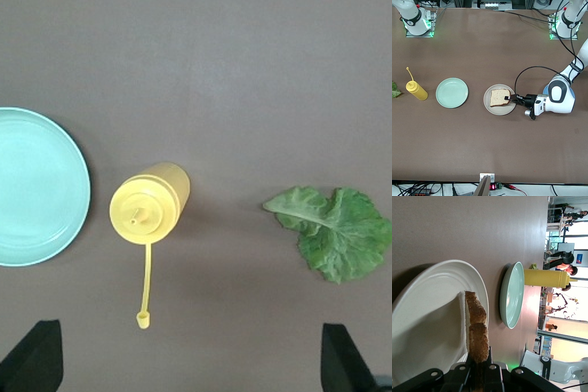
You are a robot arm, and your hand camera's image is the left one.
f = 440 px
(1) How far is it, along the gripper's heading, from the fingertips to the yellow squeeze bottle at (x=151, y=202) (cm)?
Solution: roughly 24.0 centimeters
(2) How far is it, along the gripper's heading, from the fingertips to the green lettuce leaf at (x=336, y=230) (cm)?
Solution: roughly 38.4 centimeters
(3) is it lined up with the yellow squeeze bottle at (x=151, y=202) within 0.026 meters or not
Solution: nope
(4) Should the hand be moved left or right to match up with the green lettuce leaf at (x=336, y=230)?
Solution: right
